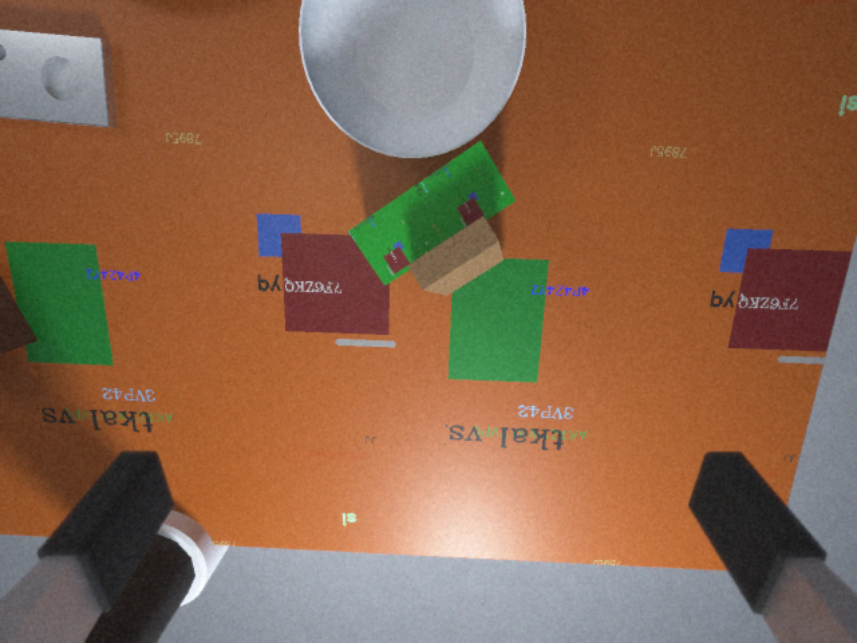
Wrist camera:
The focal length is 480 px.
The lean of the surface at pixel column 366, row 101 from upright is 62°.
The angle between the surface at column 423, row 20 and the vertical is 90°.
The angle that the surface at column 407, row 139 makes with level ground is 40°.
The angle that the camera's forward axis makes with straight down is 15°.
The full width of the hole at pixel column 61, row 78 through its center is 1.1 inches.
